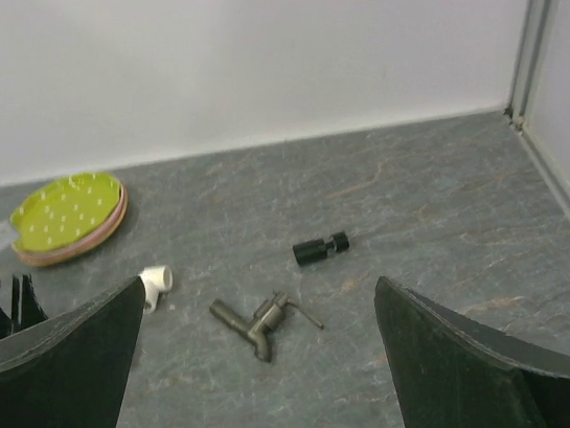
[request] Estimate the distance from the camera to point (253, 411). Report lengths in cm.
[reply] 40.7
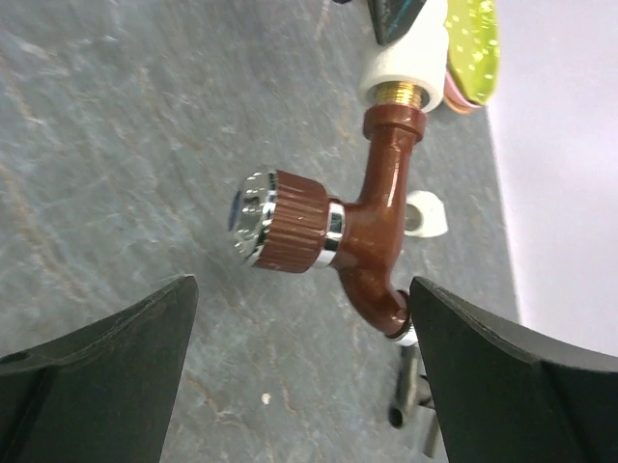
[request] Estimate the distance from the camera to point (152, 432). Report lengths in cm.
[reply] 10.7
